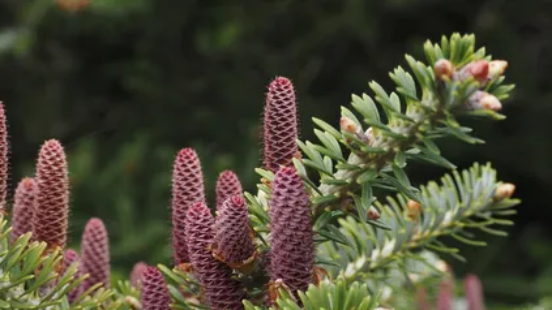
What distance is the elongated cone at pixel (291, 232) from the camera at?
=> From where the picture was taken, the elongated cone at pixel (291, 232) is about 0.471 meters away.
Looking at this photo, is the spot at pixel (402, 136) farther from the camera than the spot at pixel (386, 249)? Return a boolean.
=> False
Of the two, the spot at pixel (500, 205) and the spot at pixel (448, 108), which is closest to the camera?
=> Of the two, the spot at pixel (500, 205) and the spot at pixel (448, 108), the one nearest the camera is the spot at pixel (448, 108).
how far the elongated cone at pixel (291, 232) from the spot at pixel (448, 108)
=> Between the elongated cone at pixel (291, 232) and the spot at pixel (448, 108), the distance is 0.074 meters.
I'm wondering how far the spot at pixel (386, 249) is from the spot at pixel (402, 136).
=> The distance from the spot at pixel (402, 136) to the spot at pixel (386, 249) is 0.133 meters.
